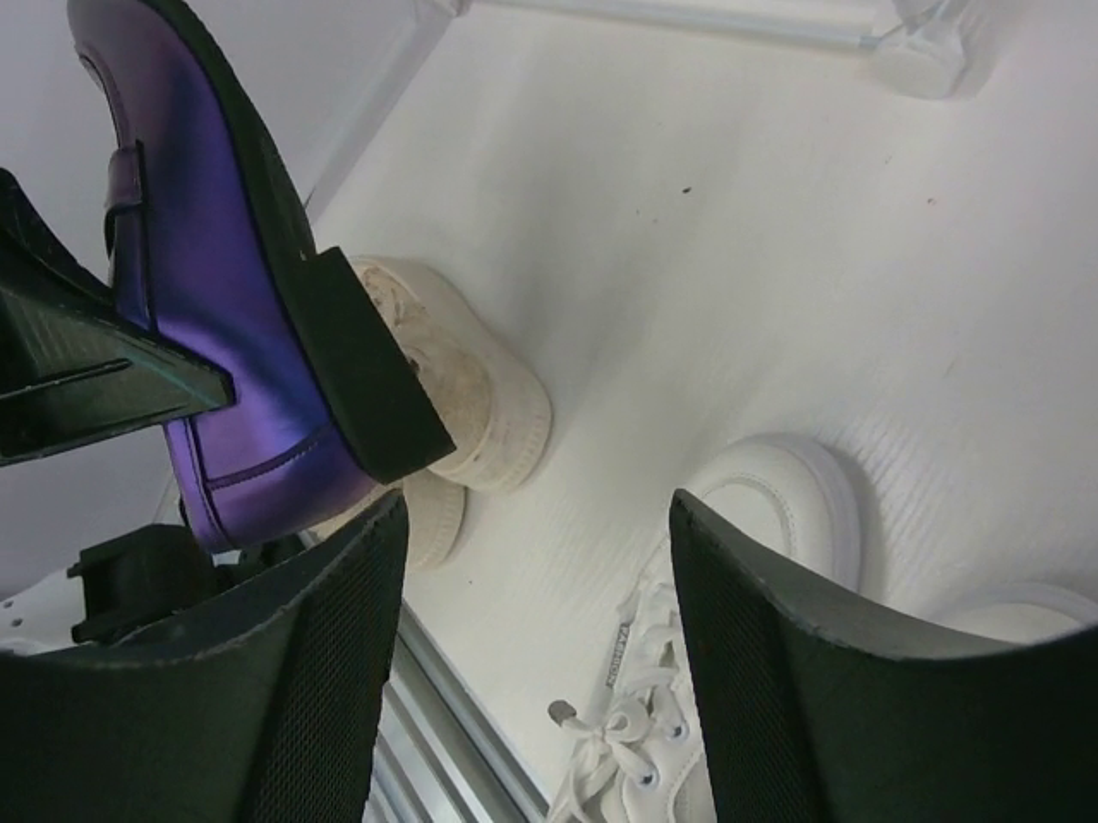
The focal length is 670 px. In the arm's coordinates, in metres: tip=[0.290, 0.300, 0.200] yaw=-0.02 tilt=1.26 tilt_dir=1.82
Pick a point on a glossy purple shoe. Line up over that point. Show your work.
Glossy purple shoe: at (218, 270)
Going straight down, the gripper lands at: (824, 557)
Offset right in the picture ≈ -0.132 m
Offset up in the picture ≈ 0.097 m
Picture right, in the arm's axes = (cos(yaw), sin(yaw)) = (cos(-0.02), sin(-0.02)) = (1.000, -0.020)
Picture up, in the arm's axes = (-sin(yaw), cos(yaw)) = (0.020, 1.000)
Move = offset right · picture right + offset up · picture up = -0.132 · (1.000, -0.020) + 0.097 · (0.020, 1.000) = (-0.130, 0.100) m
New position = tip + move = (0.290, 0.300) + (-0.130, 0.100) = (0.160, 0.400) m
Length of the move = √((-0.130)² + 0.100²) = 0.164 m
Lined up before the move (within 0.02 m)? 0.164 ≥ 0.02, so no
